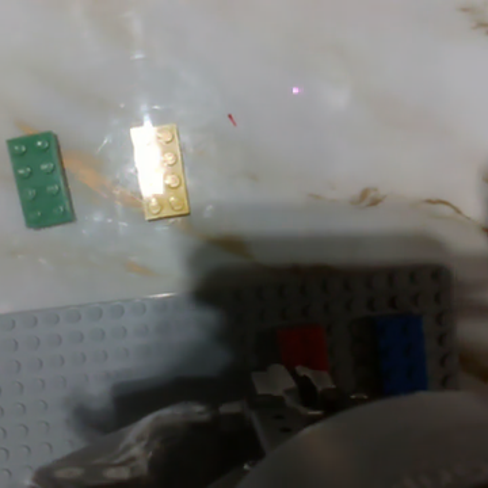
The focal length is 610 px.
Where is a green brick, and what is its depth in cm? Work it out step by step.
Position in the image: (33, 149)
Edges: (30, 136), (51, 226)
Apparent size = sqrt((51 - 30)**2 + (226 - 136)**2) = 92 px
True size ~ 3.2 cm
Depth = focal length * true size / apparent size = 610 * 3.2 / 92 = 21.2 cm
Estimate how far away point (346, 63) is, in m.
0.225
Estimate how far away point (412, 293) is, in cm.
22.8
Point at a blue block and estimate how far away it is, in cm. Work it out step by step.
Position in the image: (397, 327)
Edges: (379, 357), (425, 351)
Apparent size = sqrt((425 - 379)**2 + (357 - 351)**2) = 46 px
True size ~ 1.7 cm
Depth = focal length * true size / apparent size = 610 * 1.7 / 46 = 22.5 cm
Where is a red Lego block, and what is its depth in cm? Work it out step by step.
Position in the image: (301, 340)
Edges: (279, 352), (325, 347)
Apparent size = sqrt((325 - 279)**2 + (352 - 347)**2) = 46 px
True size ~ 1.7 cm
Depth = focal length * true size / apparent size = 610 * 1.7 / 46 = 22.5 cm
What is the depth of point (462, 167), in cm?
22.9
